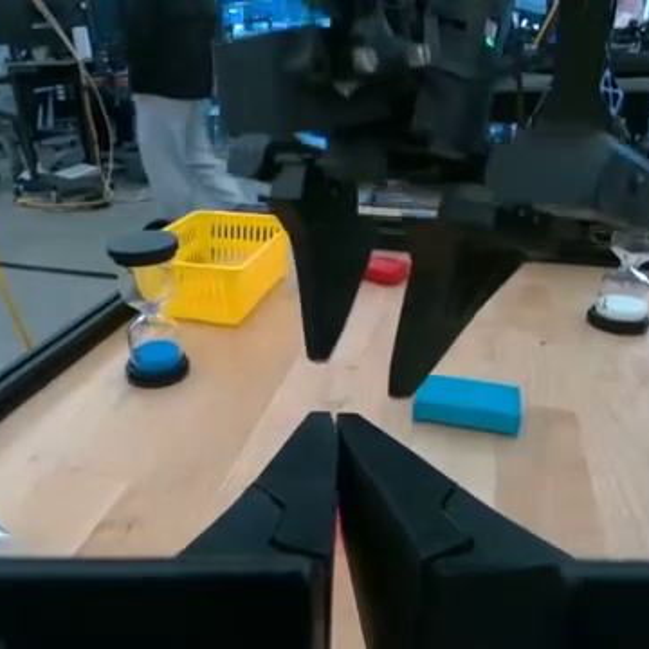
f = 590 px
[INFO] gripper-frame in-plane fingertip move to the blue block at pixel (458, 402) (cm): right 9.7; down 10.4
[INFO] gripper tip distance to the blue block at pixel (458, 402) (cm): 25.9
